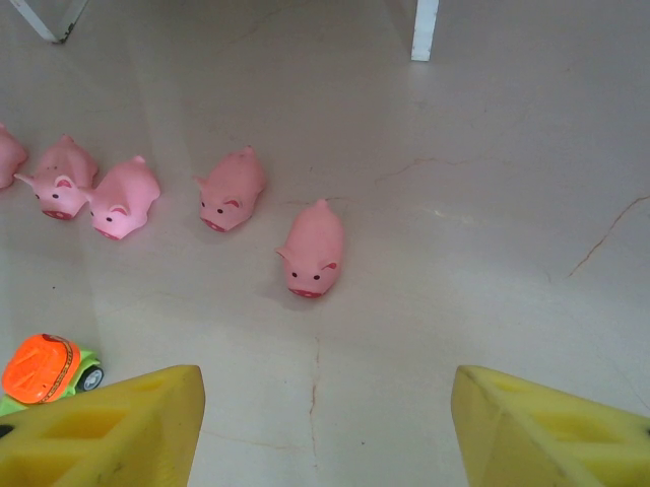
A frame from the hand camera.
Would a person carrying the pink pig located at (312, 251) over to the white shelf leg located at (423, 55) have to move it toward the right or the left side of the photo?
right
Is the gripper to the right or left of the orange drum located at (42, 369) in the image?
right
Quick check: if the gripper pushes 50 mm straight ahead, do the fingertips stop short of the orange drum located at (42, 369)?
yep
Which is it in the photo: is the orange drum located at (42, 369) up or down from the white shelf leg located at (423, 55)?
down
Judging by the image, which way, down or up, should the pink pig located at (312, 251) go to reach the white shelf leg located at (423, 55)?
up
